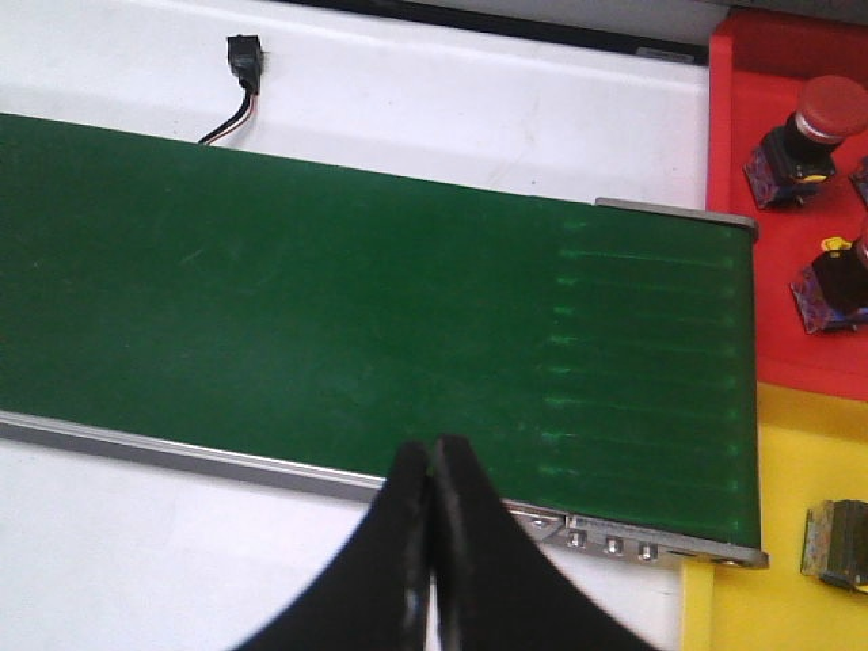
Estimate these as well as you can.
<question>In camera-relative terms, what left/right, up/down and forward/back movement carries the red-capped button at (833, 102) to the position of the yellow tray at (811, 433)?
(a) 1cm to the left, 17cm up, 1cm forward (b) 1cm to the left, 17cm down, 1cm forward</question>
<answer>b</answer>
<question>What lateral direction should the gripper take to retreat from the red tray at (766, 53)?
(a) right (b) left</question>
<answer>b</answer>
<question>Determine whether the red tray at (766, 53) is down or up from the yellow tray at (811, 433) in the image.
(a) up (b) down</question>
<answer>a</answer>
